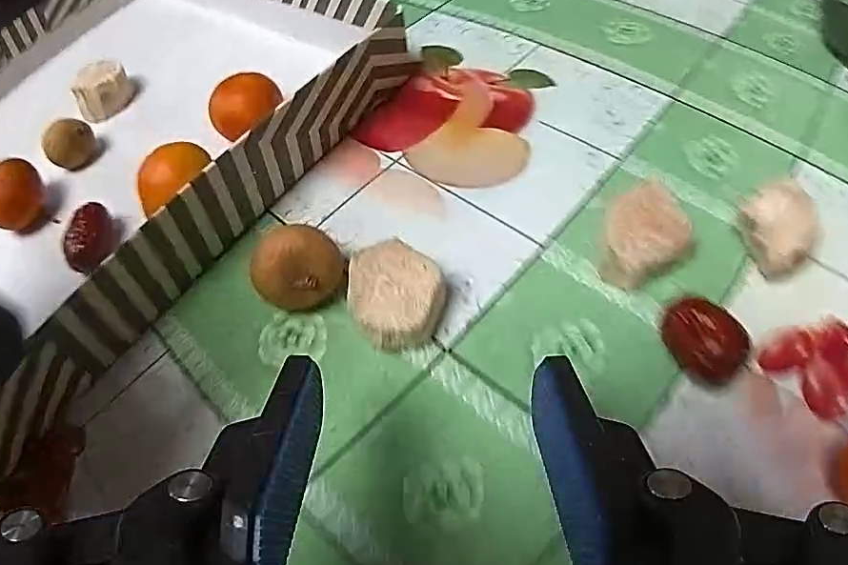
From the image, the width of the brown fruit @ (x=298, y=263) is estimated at 3 cm.
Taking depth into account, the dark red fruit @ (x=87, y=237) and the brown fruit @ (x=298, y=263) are 9 cm apart.
